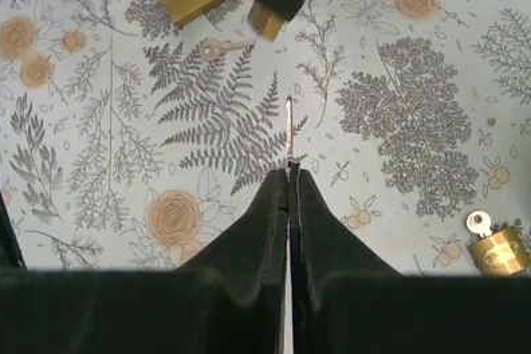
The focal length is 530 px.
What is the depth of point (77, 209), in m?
0.39
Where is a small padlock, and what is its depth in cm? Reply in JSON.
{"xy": [499, 251], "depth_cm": 32.4}
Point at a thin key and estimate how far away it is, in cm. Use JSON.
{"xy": [478, 221], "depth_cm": 34.2}
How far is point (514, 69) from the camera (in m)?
0.37
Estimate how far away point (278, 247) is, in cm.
9.1
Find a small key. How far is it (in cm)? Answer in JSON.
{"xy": [216, 47], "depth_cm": 41.0}
